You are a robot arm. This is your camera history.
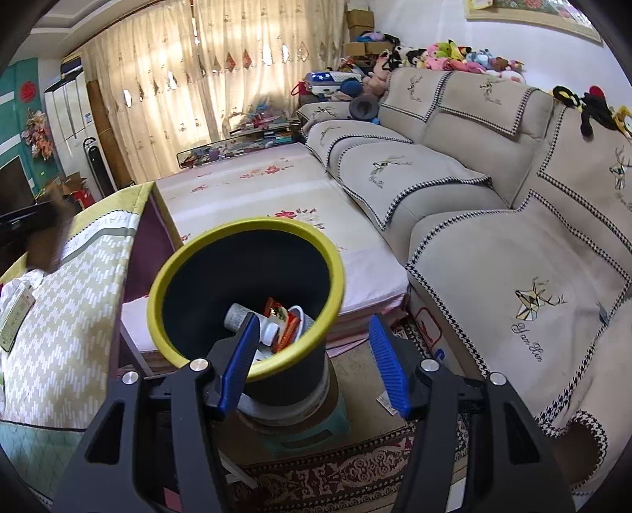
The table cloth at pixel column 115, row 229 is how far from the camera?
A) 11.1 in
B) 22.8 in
A) 11.1 in
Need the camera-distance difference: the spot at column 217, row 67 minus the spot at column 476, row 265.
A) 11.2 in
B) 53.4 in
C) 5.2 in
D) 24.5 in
B) 53.4 in
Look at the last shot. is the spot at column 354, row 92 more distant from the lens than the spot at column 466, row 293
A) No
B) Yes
B) Yes
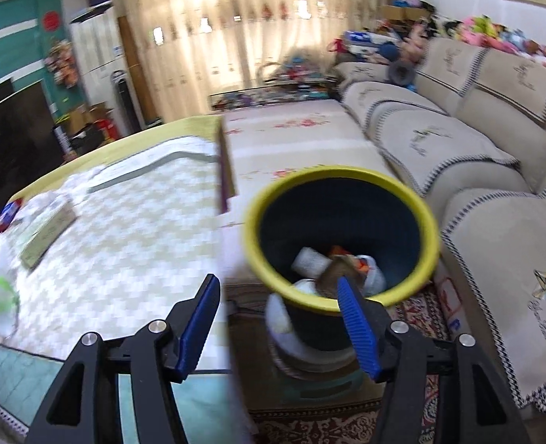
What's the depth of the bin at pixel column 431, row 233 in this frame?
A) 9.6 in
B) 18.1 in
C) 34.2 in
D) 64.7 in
A) 9.6 in
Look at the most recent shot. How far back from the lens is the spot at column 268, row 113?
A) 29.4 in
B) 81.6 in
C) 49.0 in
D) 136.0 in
B) 81.6 in
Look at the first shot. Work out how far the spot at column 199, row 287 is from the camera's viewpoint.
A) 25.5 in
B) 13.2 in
B) 13.2 in
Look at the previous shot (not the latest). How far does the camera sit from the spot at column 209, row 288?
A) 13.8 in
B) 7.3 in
A) 13.8 in
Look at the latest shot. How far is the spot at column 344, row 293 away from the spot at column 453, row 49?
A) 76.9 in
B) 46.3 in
A) 76.9 in
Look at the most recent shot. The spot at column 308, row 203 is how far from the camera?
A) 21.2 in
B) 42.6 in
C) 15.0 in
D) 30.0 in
C) 15.0 in
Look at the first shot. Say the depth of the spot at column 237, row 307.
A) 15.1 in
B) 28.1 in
A) 15.1 in
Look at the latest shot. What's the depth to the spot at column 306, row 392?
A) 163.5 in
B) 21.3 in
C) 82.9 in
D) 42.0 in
B) 21.3 in
